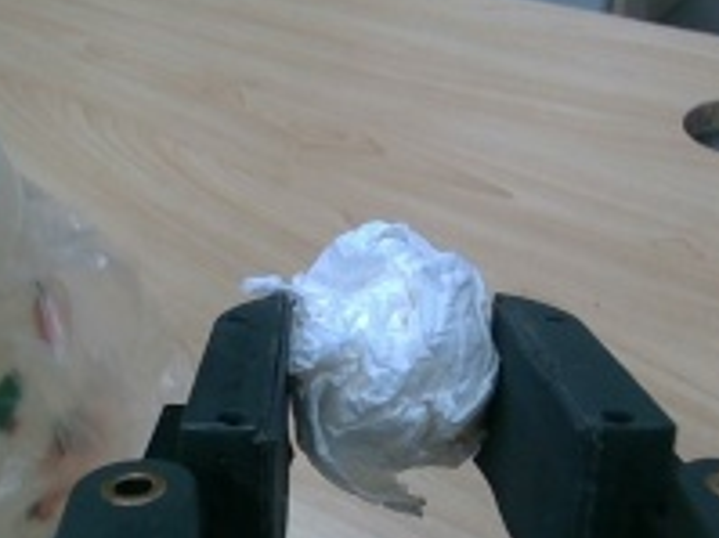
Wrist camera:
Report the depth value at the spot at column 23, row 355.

around 0.167 m

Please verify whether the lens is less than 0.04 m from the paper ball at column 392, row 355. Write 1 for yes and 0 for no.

0

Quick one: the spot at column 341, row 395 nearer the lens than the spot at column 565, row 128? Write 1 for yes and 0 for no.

1

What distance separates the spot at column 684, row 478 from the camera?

around 0.070 m

